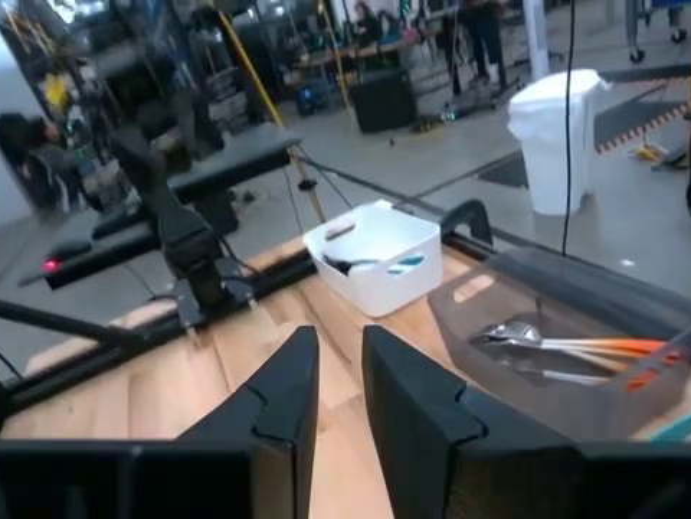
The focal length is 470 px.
Of the surface at (356, 140) and the surface at (310, 430), the more distant from the viewpoint is the surface at (356, 140).
From the viewpoint of this photo, the surface at (209, 397) is 0.58 m away.
The distance between the camera and the surface at (377, 117) comes out to 4.66 m.
The range from the camera to the surface at (7, 118) is 4.40 m.
The depth of the surface at (405, 199) is 3.14 m.
